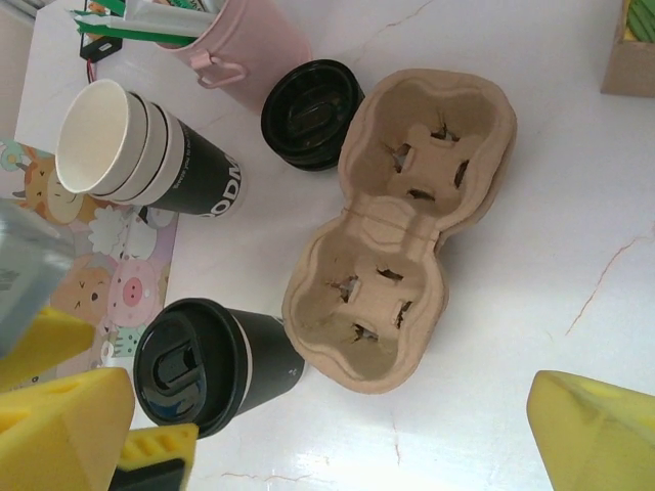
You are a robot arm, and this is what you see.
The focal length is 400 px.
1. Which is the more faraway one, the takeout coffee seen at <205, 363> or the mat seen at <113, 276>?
The mat
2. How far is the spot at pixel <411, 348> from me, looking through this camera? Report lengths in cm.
About 24.0 cm
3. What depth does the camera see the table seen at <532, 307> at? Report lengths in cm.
About 26.7 cm
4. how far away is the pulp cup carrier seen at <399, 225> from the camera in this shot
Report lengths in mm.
About 256 mm
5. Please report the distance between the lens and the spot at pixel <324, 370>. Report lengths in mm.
About 267 mm
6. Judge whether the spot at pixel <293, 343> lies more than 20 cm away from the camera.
Yes
